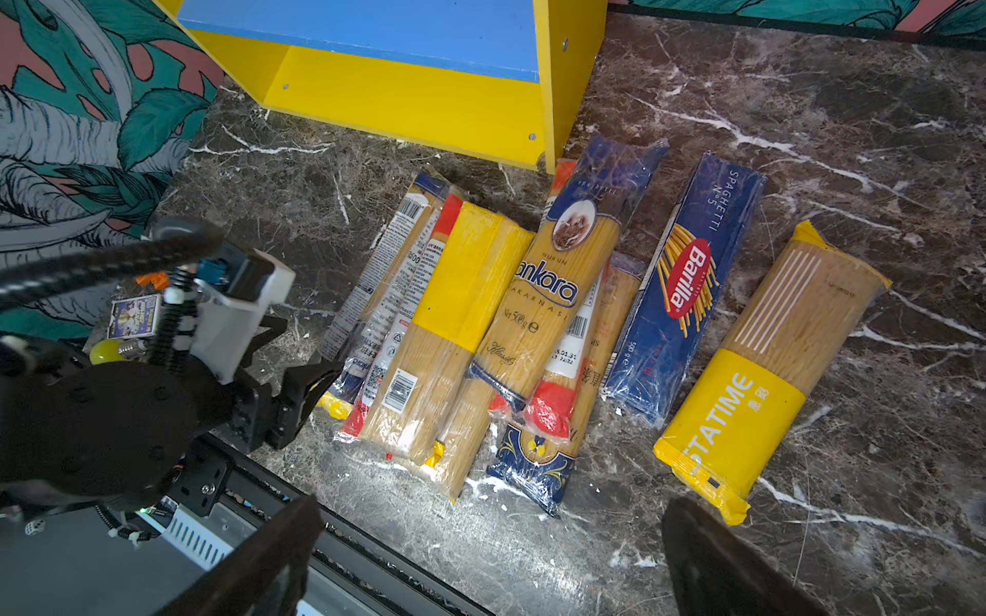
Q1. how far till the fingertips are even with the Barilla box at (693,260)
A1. 270 mm

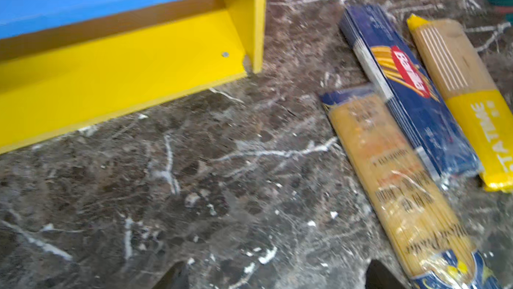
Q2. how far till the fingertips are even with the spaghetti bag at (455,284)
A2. 87 mm

